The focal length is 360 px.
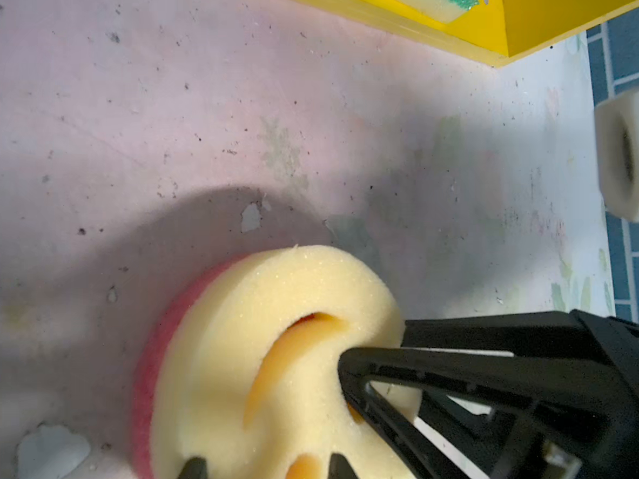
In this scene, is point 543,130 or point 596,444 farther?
point 543,130

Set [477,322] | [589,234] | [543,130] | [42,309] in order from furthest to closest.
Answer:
[589,234] → [543,130] → [477,322] → [42,309]

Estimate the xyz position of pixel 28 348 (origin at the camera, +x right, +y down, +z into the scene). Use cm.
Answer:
(-8.2, 2.9, 9.0)

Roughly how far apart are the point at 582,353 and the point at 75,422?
0.170 metres

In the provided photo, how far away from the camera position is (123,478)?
10.3cm

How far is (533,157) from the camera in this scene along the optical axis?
37.3cm

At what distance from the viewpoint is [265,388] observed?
10.6cm

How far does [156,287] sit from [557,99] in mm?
459

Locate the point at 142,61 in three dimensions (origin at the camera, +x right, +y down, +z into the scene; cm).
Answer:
(-6.2, -5.7, 12.1)

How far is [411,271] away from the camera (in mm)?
224

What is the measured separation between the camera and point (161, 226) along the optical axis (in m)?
0.120

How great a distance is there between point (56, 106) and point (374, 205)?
0.491 ft

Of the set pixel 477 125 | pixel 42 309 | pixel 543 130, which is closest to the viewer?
pixel 42 309

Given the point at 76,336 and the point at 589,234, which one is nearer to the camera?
the point at 76,336

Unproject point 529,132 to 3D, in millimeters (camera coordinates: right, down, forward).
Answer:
(186, -89, 370)

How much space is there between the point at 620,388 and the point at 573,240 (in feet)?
1.212

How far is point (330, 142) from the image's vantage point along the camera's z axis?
0.184 meters

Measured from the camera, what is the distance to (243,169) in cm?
14.6

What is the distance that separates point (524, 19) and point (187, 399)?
1.114 feet

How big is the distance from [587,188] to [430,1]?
1.245 ft

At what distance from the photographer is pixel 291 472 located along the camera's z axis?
0.357ft

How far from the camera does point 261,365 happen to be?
10.7 centimetres

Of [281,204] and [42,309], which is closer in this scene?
[42,309]
